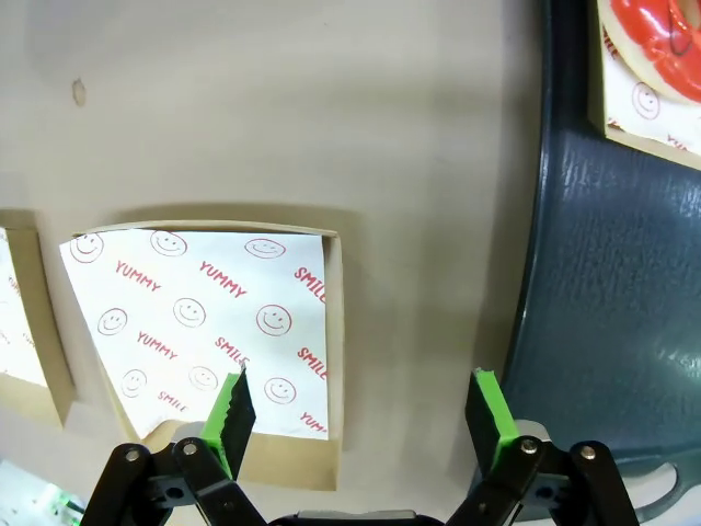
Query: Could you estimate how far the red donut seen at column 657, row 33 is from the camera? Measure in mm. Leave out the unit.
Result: 98
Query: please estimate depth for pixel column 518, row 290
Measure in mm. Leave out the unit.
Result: 179
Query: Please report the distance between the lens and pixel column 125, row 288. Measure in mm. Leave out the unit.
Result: 172
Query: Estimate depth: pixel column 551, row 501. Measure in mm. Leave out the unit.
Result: 88
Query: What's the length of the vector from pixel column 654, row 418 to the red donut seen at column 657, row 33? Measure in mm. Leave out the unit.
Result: 226
